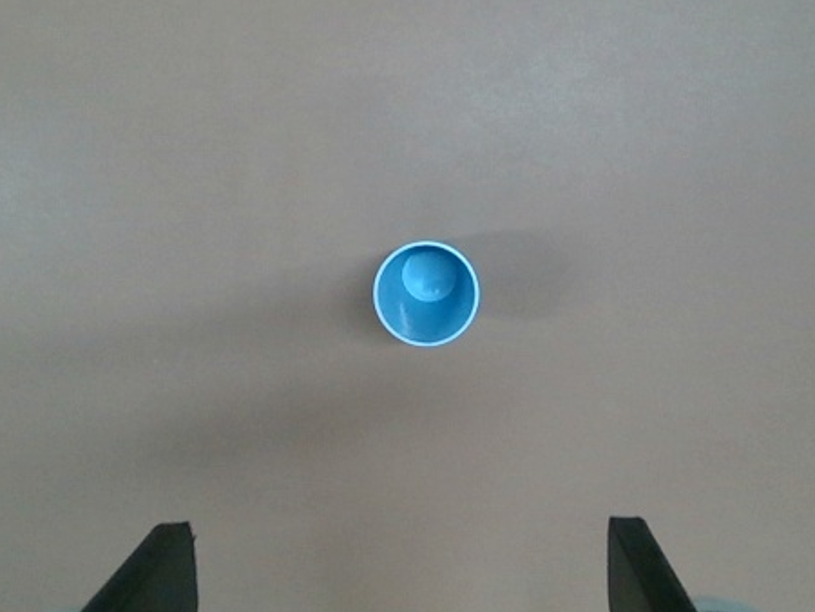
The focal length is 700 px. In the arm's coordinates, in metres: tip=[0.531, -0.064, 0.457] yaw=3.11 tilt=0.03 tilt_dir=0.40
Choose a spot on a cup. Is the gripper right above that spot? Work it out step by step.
Cup: at (426, 292)
Where the gripper would land: (444, 279)
Offset right in the picture ≈ -0.016 m
Offset up in the picture ≈ -0.011 m
Picture right, in the arm's axes = (cos(yaw), sin(yaw)) = (cos(3.11), sin(3.11)) = (-1.000, 0.032)
Picture up, in the arm's axes = (-sin(yaw), cos(yaw)) = (-0.032, -1.000)
Move = offset right × picture right + offset up × picture up = -0.016 × (-1.000, 0.032) + (-0.011) × (-0.032, -1.000) = (0.016, 0.010) m
New position = tip + move = (0.531, -0.064) + (0.016, 0.010) = (0.547, -0.054) m
Distance to move = √(0.016² + 0.010²) = 0.019 m
Lined up (within 0.02 m)? 0.019 < 0.02, so yes
